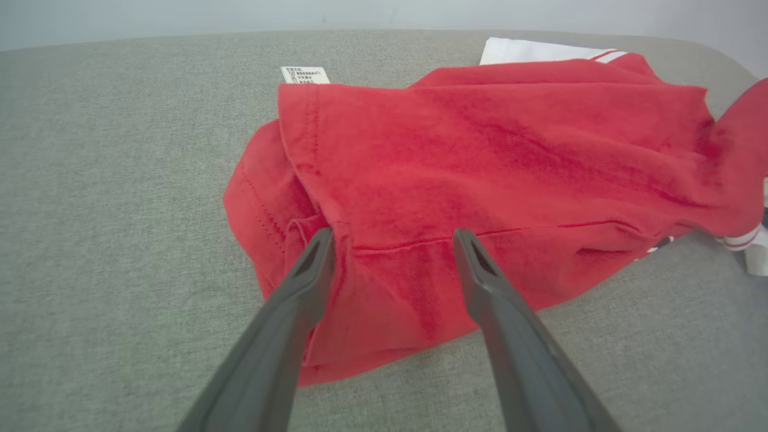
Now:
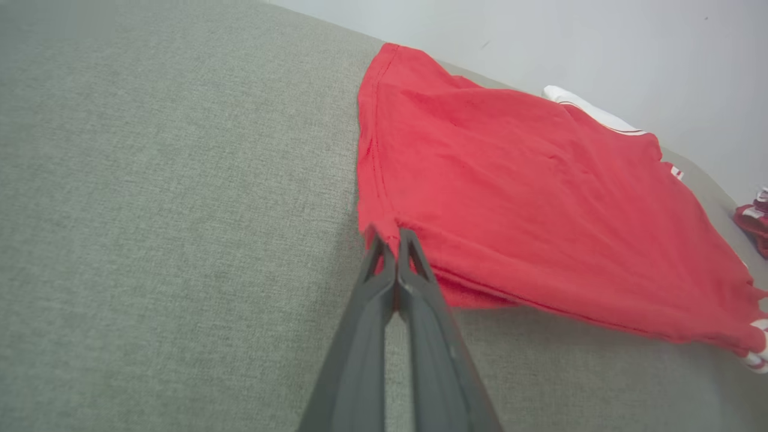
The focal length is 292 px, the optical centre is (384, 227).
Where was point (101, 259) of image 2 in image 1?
out of view
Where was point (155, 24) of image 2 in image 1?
out of view
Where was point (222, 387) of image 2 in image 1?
out of view
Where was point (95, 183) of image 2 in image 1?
out of view
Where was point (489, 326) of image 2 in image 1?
out of view
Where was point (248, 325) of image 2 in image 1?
out of view
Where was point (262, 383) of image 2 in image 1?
out of view
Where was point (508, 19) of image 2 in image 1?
out of view
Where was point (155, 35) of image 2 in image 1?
out of view
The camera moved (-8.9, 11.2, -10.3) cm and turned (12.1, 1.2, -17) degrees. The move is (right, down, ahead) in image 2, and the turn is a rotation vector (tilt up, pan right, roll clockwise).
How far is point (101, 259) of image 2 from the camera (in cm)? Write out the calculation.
Same point in image 1: out of view, so can't triangulate
Depth by eye ≈ 13.3 cm
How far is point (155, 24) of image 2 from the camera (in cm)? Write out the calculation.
Same point in image 1: out of view, so can't triangulate
Depth by eye ≈ 24.8 cm
